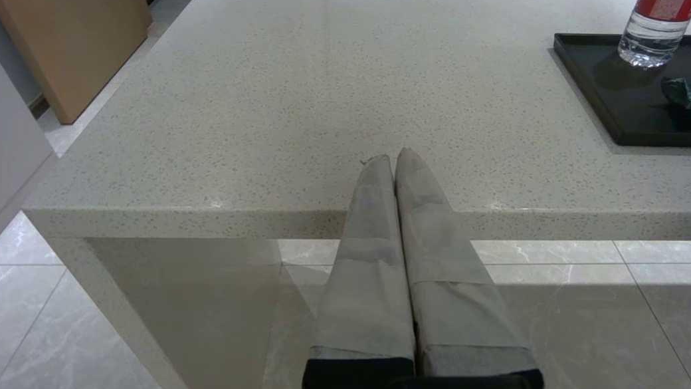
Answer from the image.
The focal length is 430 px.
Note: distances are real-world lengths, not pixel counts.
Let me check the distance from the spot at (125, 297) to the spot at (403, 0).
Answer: Approximately 64.3 centimetres
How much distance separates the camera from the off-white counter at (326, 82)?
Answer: Approximately 54.5 centimetres
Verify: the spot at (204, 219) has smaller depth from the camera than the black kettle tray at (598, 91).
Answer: Yes
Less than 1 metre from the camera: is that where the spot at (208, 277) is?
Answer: Yes
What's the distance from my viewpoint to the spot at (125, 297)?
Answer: Approximately 49.2 centimetres
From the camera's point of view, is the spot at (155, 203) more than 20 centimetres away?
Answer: Yes
